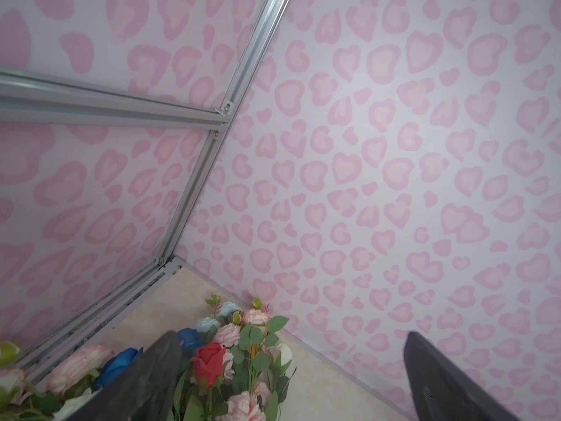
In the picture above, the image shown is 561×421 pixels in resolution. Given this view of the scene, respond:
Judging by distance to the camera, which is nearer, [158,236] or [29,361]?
[29,361]

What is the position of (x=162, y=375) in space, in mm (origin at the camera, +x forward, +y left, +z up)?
(84, 41, -54)

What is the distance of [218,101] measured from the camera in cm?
52.5

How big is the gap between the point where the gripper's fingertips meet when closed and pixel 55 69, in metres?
0.313

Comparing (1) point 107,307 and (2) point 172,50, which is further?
(1) point 107,307

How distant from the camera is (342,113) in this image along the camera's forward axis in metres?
0.529

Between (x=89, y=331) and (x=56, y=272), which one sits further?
(x=89, y=331)

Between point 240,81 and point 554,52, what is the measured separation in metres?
0.619

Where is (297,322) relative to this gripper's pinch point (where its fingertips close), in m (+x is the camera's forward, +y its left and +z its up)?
(0.601, -0.047, -0.258)

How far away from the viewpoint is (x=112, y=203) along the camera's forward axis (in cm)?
41.2

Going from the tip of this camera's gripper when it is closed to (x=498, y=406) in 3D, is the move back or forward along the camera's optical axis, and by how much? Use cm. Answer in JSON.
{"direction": "back", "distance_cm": 3.7}

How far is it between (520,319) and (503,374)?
163 millimetres

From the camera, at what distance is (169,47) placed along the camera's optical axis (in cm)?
33.4

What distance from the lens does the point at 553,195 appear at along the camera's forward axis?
49.1 cm

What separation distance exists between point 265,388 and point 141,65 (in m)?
0.556

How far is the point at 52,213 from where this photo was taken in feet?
1.050

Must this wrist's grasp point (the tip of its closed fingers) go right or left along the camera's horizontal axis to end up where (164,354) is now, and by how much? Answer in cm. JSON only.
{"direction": "left", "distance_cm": 4.4}

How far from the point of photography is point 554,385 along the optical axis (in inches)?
23.11

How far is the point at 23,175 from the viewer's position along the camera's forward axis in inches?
10.38

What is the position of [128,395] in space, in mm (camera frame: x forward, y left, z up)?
(68, 43, -49)

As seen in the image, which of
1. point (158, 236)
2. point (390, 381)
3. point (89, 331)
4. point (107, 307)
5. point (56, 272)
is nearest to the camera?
point (56, 272)

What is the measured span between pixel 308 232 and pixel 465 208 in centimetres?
37.2

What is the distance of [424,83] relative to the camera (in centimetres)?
48.5

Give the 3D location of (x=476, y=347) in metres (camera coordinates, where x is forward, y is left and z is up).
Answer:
(0.607, -0.525, -0.341)

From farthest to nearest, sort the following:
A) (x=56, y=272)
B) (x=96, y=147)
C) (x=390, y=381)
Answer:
(x=390, y=381), (x=56, y=272), (x=96, y=147)

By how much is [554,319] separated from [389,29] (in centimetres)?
74.8
